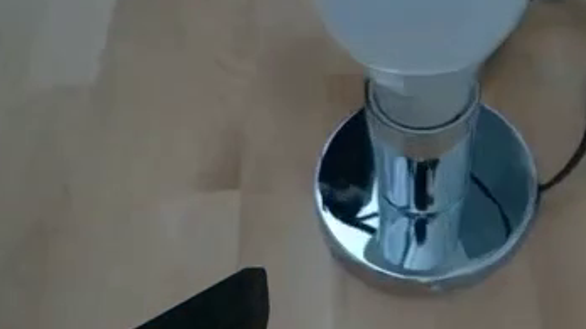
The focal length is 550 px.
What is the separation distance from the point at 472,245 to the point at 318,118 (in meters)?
0.10

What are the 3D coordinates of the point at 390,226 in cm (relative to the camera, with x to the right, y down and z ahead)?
(4.3, 2.7, 23.3)

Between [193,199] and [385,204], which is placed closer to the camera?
[385,204]

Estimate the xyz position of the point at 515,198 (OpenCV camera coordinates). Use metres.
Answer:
(0.099, 0.015, 0.232)

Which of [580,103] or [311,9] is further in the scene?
[311,9]

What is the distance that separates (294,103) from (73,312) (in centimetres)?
14.3

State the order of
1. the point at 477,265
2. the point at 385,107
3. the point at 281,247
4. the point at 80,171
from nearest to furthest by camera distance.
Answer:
the point at 385,107 < the point at 477,265 < the point at 281,247 < the point at 80,171

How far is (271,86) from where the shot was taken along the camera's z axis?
30.1 cm

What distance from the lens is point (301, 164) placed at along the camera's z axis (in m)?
0.27

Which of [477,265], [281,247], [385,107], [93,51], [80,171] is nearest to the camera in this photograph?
[385,107]

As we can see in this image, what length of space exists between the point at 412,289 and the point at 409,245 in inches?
0.76

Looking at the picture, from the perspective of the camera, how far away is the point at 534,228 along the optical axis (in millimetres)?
234

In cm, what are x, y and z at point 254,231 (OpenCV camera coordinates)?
(-1.7, 3.1, 26.0)

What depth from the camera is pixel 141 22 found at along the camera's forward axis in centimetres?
34.2

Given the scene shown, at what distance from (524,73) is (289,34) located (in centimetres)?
13.1

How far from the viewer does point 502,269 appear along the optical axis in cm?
22.9

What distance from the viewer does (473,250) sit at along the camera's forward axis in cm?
22.4

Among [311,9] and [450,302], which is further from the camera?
[311,9]

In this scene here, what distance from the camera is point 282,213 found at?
0.26 m

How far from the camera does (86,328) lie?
0.25 metres

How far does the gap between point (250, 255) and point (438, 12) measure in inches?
6.05

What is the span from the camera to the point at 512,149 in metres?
0.24

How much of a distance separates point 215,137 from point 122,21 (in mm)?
107
